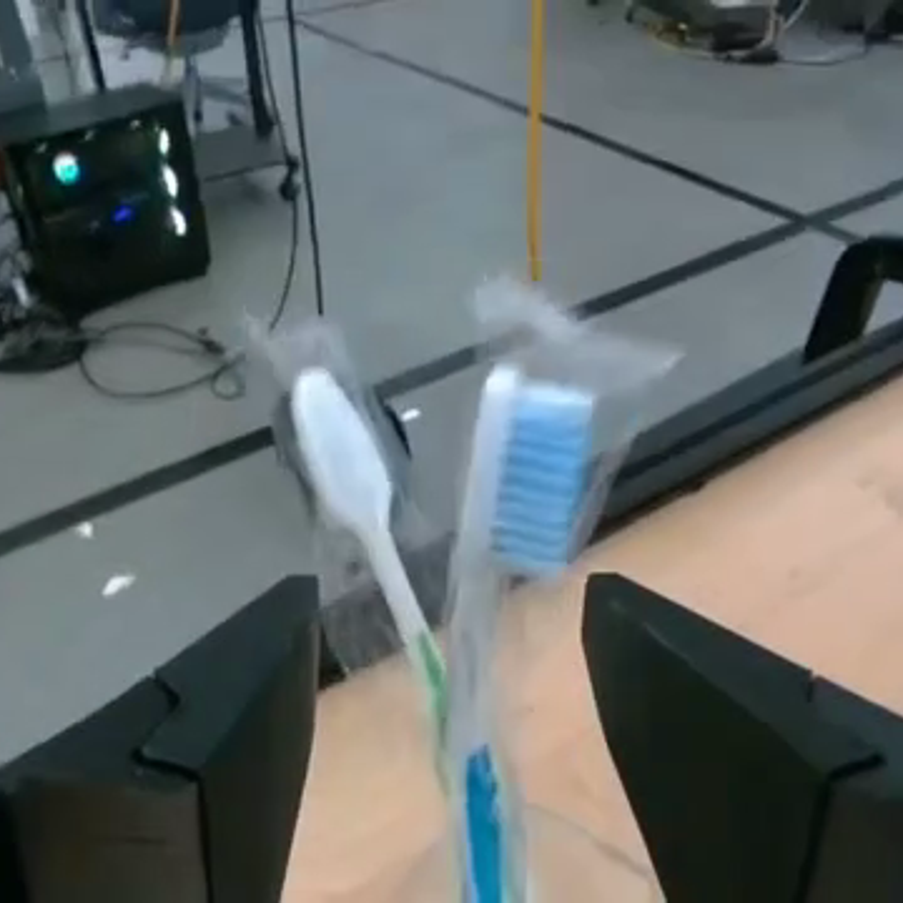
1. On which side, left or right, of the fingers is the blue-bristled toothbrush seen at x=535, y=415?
Looks like right.
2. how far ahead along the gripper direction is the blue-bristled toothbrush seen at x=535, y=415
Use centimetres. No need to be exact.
Roughly 2 cm.
